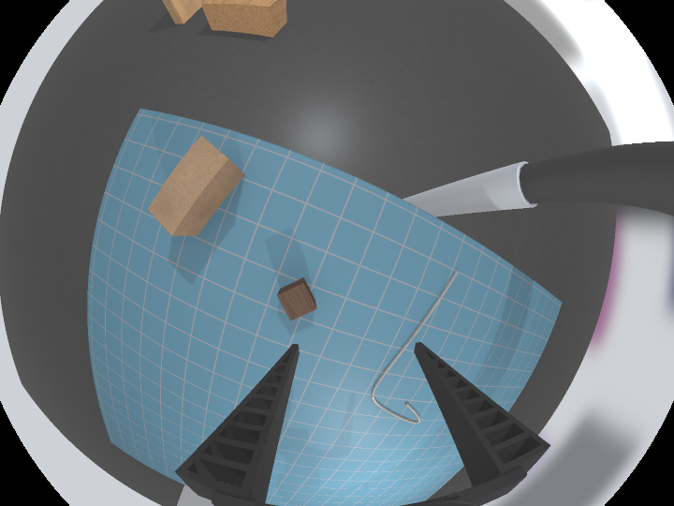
1. Please compute the straight-line distance between the point at (233,311) and the cube at (297,299).
1) 100 millimeters
2) 21 millimeters
3) 217 millimeters
4) 46 millimeters
1) 100 millimeters
2. Give the depth of the point at (225,287) relative to the camera.
1) 719 millimeters
2) 444 millimeters
3) 170 millimeters
4) 274 millimeters
4) 274 millimeters
3. Is the box at (195,189) at less than 400 millimeters from the camera?
1) Yes
2) No
1) Yes
